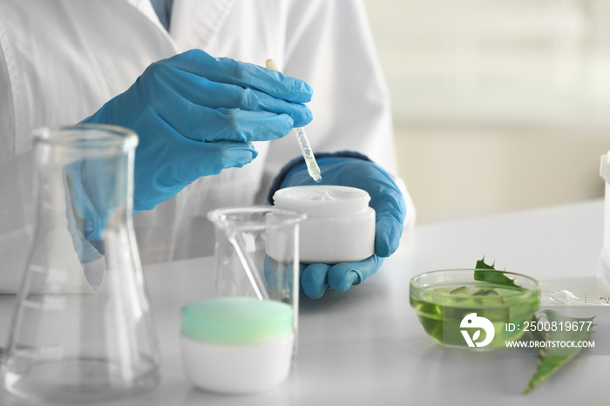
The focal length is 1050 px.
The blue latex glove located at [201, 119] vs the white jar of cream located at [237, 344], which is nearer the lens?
The white jar of cream
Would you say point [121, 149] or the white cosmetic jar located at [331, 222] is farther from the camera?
The white cosmetic jar located at [331, 222]
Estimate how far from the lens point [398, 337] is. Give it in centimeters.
59.2 cm
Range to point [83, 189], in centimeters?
49.8 cm
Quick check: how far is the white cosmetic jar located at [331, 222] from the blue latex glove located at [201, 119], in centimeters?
10.5 cm
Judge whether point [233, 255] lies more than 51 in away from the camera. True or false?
False
